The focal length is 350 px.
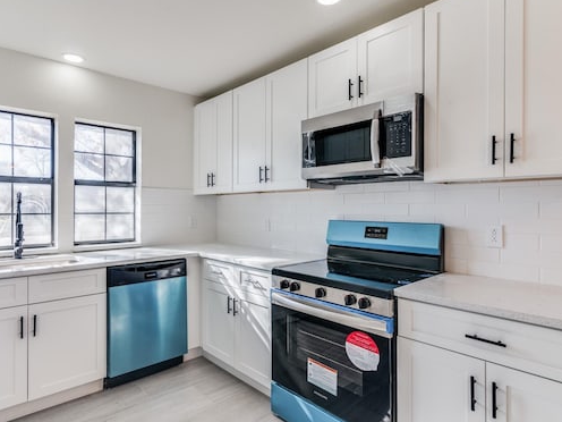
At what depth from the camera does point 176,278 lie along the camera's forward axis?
2832 mm

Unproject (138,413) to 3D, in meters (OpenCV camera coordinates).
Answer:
(-0.94, 1.34, 2.25)

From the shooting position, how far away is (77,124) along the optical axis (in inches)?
115

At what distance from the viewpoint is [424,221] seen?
2255mm

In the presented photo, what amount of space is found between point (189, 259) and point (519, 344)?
2.30 metres

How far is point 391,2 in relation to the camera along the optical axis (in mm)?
2096

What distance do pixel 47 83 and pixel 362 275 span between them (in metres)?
2.80

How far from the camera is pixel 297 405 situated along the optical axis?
6.94 ft

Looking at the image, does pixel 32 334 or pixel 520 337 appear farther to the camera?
pixel 32 334

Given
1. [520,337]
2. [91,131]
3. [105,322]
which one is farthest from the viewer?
[91,131]

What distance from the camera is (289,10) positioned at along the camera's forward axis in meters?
2.12

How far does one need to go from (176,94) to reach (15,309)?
239 cm

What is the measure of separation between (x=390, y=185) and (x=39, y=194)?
273 centimetres

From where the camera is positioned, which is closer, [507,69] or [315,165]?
[507,69]

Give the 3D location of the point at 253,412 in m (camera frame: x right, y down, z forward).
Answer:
(-0.19, 1.34, 2.32)

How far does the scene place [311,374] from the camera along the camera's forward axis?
203 centimetres

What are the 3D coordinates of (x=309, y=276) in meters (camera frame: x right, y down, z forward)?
(0.16, 0.37, 2.04)

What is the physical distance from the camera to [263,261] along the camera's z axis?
247 centimetres

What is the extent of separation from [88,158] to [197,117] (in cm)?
113

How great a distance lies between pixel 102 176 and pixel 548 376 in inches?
128

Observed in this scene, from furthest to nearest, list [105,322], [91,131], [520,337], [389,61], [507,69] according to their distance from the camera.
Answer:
[91,131]
[105,322]
[389,61]
[507,69]
[520,337]

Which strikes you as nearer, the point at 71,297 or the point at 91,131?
the point at 71,297

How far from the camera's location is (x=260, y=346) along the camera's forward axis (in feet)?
8.01
